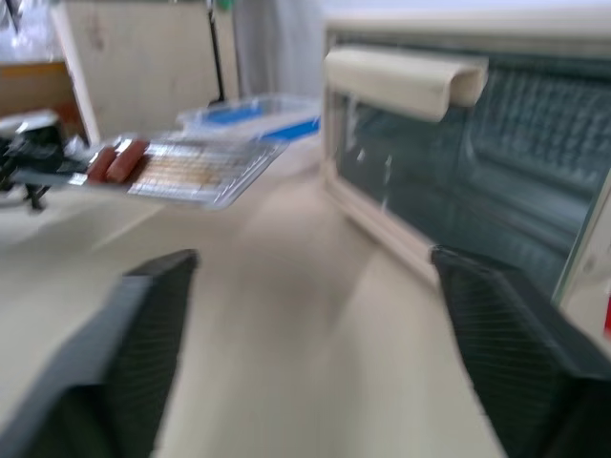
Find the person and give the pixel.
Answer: I can't find the person in this picture.
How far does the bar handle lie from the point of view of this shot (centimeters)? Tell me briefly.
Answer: The estimated depth of the bar handle from the camera is 24.3 centimetres.
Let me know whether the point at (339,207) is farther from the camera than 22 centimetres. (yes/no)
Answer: Yes.
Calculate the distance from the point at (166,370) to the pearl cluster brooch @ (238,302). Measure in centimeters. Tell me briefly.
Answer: I can't find the pearl cluster brooch in this picture.
